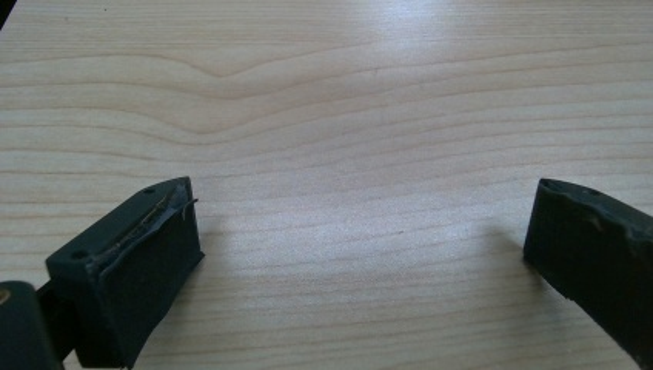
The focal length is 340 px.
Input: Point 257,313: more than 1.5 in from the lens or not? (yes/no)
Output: Yes.
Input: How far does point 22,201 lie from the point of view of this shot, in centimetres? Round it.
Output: Maybe 11 cm.
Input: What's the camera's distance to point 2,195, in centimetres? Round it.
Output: That's 11 cm.
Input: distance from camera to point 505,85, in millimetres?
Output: Roughly 126 mm from the viewpoint.
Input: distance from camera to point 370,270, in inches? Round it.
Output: Its depth is about 4 in.
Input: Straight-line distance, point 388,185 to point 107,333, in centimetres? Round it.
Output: 8 cm
